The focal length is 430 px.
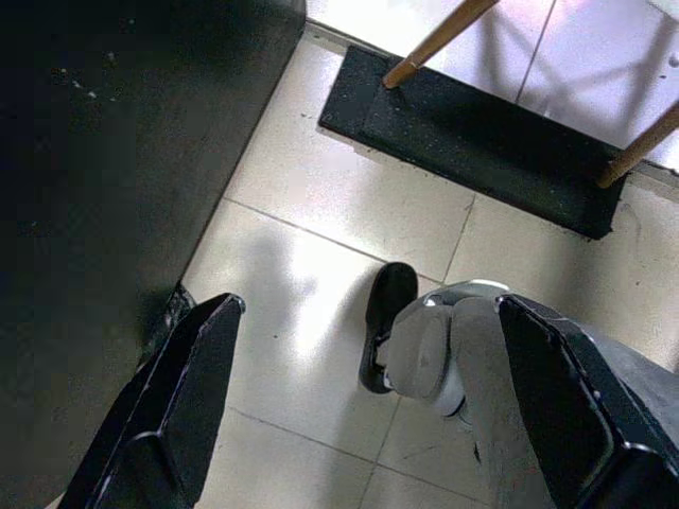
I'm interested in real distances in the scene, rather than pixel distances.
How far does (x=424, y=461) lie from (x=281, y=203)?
1.522 ft

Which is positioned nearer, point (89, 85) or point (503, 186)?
point (89, 85)

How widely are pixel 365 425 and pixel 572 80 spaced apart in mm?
635

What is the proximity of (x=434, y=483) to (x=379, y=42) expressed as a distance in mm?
688

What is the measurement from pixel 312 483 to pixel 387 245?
0.39m

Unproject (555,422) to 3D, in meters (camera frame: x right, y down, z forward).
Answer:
(0.041, 0.033, 0.082)

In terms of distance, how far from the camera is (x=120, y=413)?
70 mm

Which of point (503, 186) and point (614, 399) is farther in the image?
point (503, 186)

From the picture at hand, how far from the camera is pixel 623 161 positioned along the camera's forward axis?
23.29 inches

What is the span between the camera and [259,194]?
2.218ft

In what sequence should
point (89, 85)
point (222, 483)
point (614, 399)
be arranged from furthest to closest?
point (222, 483) → point (89, 85) → point (614, 399)

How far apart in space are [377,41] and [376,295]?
1.268ft

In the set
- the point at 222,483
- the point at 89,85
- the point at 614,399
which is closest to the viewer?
the point at 614,399

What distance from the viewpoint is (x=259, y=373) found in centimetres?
65.7

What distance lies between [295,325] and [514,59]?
0.54 m

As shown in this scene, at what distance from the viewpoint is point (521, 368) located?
100 millimetres

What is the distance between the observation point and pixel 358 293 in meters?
0.67

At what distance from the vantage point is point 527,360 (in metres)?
0.10

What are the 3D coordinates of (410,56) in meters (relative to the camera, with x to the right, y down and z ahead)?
(0.093, -0.259, 0.574)

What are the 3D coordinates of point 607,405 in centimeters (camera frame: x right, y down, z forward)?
(4.4, 2.6, 7.0)

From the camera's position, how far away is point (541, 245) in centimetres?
68.3

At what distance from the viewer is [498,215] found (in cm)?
67.9

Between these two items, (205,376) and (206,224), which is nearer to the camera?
(205,376)
